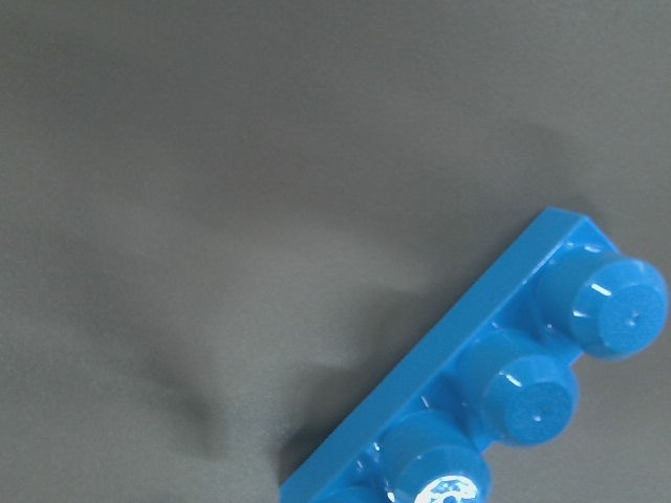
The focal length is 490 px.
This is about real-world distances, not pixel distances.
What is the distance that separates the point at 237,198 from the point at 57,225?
0.05m

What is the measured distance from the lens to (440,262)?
15.8 centimetres

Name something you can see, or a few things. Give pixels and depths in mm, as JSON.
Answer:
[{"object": "long blue brick", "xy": [503, 398], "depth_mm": 131}]

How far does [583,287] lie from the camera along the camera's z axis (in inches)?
5.16

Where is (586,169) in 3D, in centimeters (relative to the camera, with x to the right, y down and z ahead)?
(8.0, -2.7, 15.6)

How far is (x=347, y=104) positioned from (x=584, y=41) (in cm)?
7.4

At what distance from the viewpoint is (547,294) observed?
0.14 m

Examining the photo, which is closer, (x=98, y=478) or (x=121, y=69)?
(x=121, y=69)

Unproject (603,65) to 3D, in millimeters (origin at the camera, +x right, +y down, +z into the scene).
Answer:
(82, -58, 149)

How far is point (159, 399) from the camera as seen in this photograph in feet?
0.51

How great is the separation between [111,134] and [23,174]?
1.05 inches

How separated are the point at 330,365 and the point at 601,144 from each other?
0.11 metres

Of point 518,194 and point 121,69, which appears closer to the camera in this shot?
point 121,69

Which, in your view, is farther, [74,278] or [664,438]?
[664,438]

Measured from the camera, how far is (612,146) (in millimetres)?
155

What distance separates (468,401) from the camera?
14.4 cm

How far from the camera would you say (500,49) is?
0.14 metres

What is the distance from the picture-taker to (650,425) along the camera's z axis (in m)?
0.19
